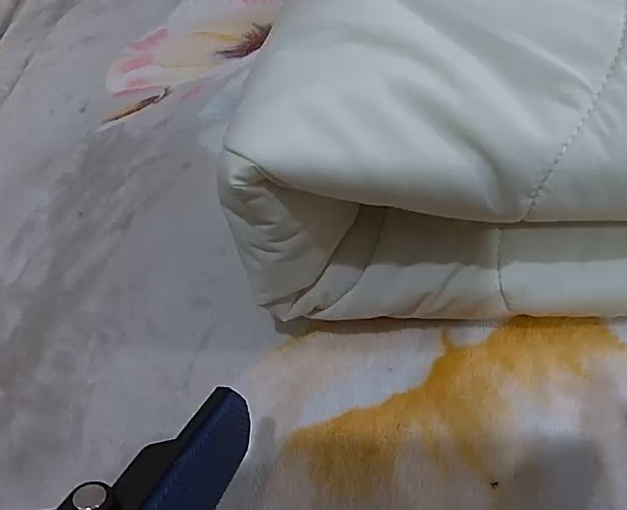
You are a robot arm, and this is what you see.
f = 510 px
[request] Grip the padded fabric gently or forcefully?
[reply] Gently
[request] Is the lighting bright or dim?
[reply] Dim
[request] how far away is the floral bedspread at column 32, row 298 from pixel column 399, row 355
I need it in cm.
[reply] approx. 17.0 cm
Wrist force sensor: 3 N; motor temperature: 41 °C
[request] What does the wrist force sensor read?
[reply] The wrist force sensor reads 3 N.
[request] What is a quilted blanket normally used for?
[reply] It is used to keep someone warm in bed.
